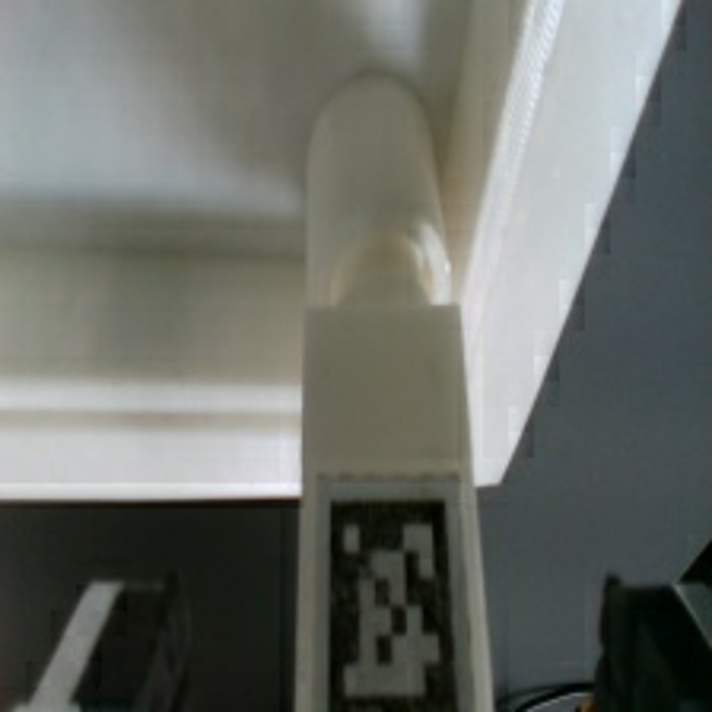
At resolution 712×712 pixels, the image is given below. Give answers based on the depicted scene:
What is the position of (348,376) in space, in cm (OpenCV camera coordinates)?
(-0.2, 0.3, 9.4)

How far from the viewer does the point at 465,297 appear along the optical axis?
4.45 inches

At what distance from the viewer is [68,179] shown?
0.407 feet

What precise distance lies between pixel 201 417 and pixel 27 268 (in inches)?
1.96

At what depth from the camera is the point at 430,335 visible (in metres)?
0.10

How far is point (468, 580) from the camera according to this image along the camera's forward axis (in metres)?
0.09

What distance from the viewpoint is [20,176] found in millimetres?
123

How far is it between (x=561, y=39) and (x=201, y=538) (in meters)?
0.18

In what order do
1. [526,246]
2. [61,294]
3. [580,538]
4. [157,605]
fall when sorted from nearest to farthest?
[157,605], [526,246], [61,294], [580,538]

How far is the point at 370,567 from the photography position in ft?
0.28

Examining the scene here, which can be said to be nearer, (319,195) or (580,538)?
(319,195)

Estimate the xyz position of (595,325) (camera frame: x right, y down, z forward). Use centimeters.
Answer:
(7.9, -0.5, 16.9)

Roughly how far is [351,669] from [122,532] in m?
0.16

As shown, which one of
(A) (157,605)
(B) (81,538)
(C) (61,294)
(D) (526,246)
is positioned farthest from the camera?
(B) (81,538)

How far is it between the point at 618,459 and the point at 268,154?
0.16 meters

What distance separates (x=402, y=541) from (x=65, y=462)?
3.81 inches

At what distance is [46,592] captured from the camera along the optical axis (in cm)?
23.1

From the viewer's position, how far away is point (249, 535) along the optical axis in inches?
8.60

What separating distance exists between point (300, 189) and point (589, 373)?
114 mm

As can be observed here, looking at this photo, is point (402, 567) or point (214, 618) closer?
point (402, 567)

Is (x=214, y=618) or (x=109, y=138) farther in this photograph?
(x=214, y=618)

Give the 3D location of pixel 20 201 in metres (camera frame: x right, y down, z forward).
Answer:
(-0.085, -0.021, 0.126)

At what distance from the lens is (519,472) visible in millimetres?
208
